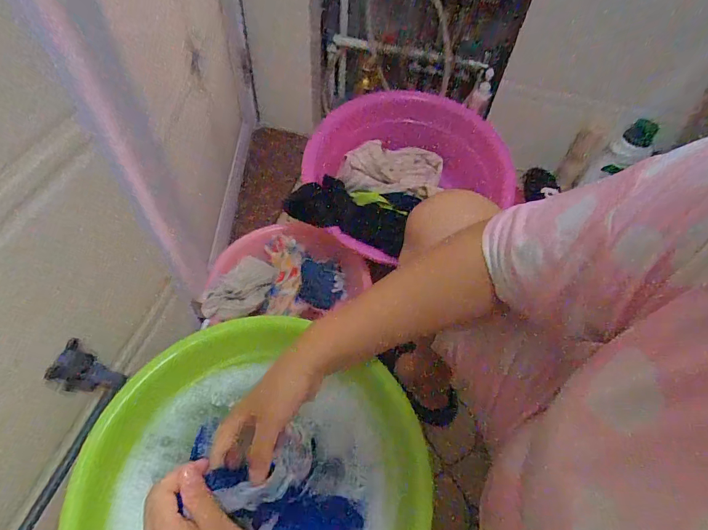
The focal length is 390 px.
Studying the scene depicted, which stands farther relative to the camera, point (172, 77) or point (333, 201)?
point (333, 201)

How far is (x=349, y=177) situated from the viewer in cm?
86.8

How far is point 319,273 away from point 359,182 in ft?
0.720

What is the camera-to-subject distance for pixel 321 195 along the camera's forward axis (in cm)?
82.6

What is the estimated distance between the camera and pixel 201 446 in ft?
1.474

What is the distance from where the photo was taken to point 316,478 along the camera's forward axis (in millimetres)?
441

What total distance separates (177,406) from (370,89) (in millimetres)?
654

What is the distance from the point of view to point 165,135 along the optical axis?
673mm

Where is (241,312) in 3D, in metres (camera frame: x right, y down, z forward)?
(-0.221, 0.092, 0.770)

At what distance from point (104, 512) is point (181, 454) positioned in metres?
0.082

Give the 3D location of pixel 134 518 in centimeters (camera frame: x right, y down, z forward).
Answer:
(-21.8, 25.3, 39.2)

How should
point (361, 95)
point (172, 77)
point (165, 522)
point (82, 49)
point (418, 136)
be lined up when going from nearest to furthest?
1. point (165, 522)
2. point (82, 49)
3. point (172, 77)
4. point (361, 95)
5. point (418, 136)

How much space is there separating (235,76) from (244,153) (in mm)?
196

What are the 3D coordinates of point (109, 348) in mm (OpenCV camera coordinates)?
(-385, 131, 620)

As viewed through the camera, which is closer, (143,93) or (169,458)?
(169,458)

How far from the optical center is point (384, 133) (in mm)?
896

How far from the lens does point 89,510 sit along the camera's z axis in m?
0.377

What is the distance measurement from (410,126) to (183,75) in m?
0.482

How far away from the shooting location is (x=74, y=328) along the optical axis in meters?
0.586

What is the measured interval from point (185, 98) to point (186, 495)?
55.2 cm

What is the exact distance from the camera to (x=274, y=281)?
833 mm

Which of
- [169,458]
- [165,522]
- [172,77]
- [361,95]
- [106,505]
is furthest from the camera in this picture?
[361,95]

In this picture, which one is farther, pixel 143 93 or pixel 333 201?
pixel 333 201
